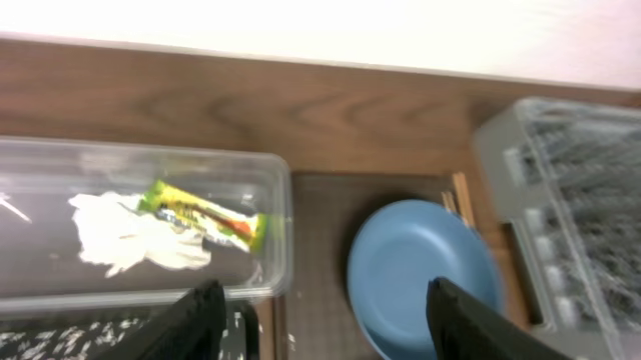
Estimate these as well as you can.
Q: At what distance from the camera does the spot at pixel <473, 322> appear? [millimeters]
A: about 68 mm
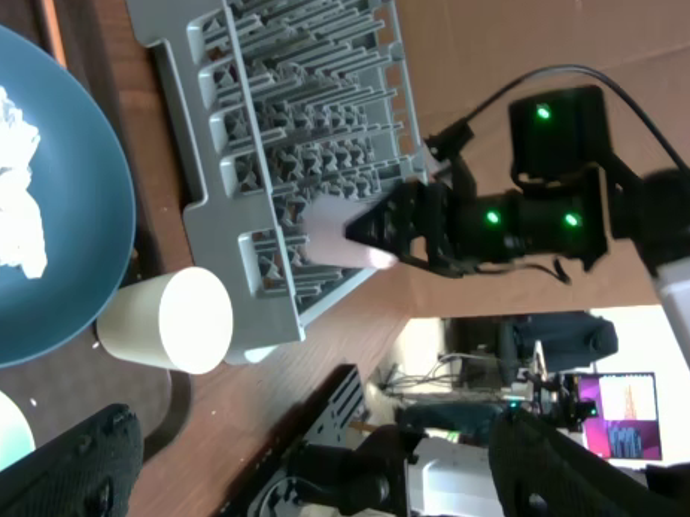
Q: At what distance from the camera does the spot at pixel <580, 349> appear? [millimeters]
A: about 3244 mm
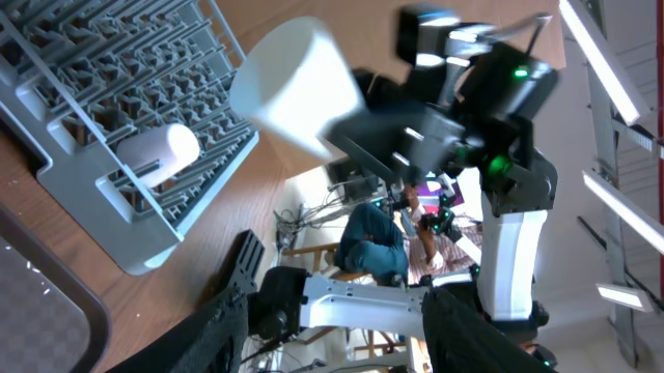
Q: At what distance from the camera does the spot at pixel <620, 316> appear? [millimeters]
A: about 4196 mm
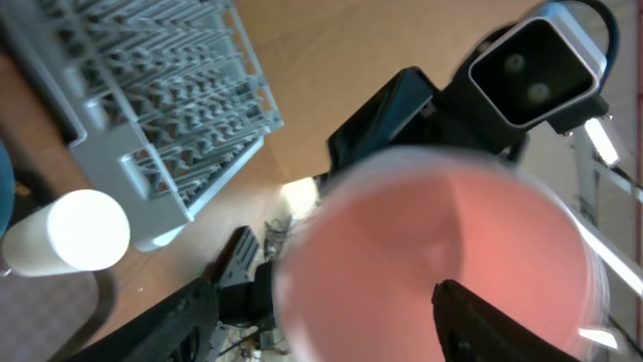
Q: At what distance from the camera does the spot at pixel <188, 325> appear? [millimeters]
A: about 83 mm
